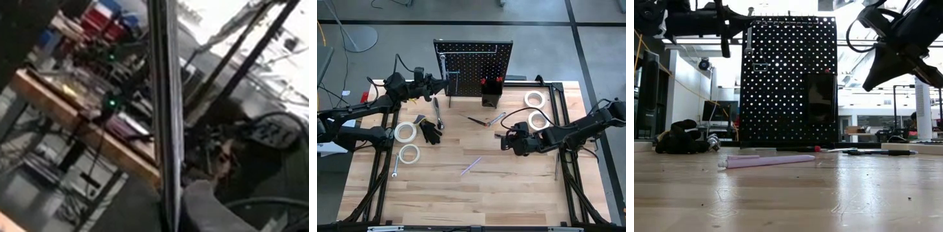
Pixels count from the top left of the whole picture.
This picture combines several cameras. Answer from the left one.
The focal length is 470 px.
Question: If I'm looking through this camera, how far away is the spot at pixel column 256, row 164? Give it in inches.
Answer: 25.3 inches

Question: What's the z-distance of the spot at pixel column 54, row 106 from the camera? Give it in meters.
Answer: 1.900 meters

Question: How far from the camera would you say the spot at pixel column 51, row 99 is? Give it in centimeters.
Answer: 189.8 centimeters

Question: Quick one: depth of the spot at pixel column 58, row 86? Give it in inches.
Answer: 81.5 inches

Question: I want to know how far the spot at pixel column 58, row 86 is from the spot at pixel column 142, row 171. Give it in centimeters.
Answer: 53.4 centimeters

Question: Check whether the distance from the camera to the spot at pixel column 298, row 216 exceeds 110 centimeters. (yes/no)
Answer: No

